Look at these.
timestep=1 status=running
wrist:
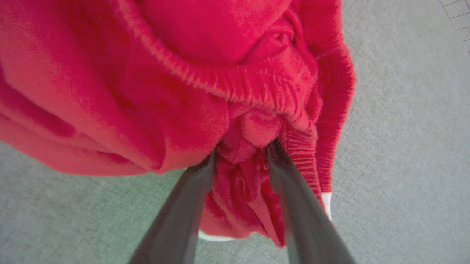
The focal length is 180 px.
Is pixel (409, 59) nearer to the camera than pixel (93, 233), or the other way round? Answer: Pretty sure it's pixel (93, 233).
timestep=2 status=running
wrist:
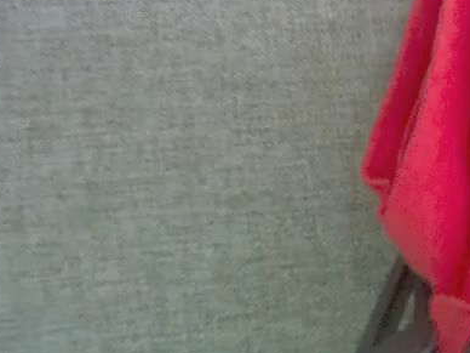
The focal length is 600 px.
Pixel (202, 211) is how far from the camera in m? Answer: The depth is 0.119 m.
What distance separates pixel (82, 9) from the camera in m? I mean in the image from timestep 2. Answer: I'd estimate 0.128 m.
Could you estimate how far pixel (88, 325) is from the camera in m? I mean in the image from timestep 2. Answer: Close to 0.119 m.
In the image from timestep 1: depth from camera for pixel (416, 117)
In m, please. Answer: The depth is 0.143 m.
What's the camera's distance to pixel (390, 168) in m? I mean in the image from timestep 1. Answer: 0.137 m from the camera.
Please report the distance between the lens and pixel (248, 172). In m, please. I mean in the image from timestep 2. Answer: Approximately 0.119 m.
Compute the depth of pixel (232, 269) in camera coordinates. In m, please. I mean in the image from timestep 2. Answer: About 0.116 m from the camera.
